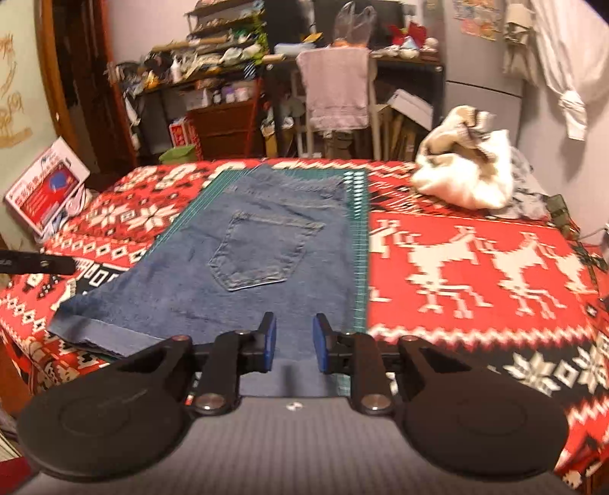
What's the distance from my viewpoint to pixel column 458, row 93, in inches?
Around 44.8 in

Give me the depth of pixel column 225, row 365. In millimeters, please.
Around 71 mm

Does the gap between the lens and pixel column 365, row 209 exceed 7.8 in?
Yes

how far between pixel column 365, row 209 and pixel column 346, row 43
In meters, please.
Around 1.515 m

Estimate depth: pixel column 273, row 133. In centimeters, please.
Around 166.3 cm

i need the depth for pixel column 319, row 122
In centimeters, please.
Around 114.4 cm

